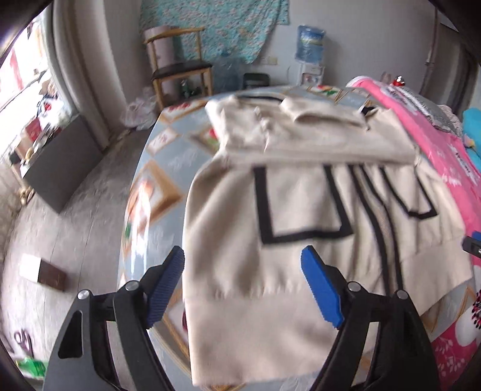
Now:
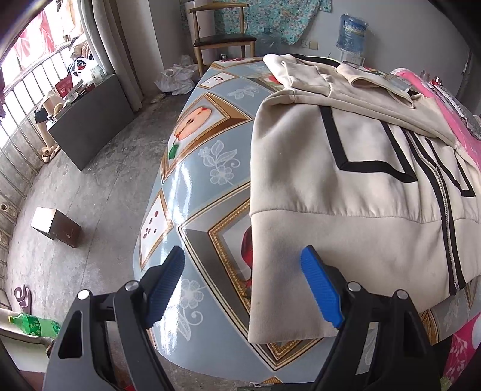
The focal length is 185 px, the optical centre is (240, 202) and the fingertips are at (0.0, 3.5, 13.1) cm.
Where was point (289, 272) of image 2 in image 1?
[213, 344]
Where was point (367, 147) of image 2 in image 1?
[298, 211]
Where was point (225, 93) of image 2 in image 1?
[166, 162]
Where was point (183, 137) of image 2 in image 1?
[133, 215]
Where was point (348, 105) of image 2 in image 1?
[285, 158]
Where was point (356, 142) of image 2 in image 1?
[287, 207]
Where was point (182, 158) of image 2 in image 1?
[134, 241]
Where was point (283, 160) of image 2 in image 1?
[207, 249]
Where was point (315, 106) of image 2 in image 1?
[248, 169]
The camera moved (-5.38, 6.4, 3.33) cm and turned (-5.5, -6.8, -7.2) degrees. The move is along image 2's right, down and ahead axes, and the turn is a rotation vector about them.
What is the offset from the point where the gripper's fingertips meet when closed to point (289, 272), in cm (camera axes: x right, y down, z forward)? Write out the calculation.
In image 1: (213, 344)
Lens distortion: too large to triangulate
Depth ≈ 10.7 cm
Right of the camera ≈ 3.1 cm
Down from the camera ≈ 4.4 cm
Offset = (right, down, depth) - fingertips = (3.1, 4.4, 10.7) - (0.0, 3.5, 13.1) = (3.1, 0.9, -2.4) cm
Would closing now pinch that exact spot? maybe
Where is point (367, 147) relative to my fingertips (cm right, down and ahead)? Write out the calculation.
In image 1: (298, 211)
Lens distortion: too large to triangulate
Depth ≈ 16.9 cm
Right of the camera ≈ 14.5 cm
Down from the camera ≈ -6.3 cm
Offset = (right, down, depth) - fingertips = (14.5, -6.3, 16.9) - (0.0, 3.5, 13.1) = (14.5, -9.8, 3.8) cm
Would closing now pinch that exact spot? no
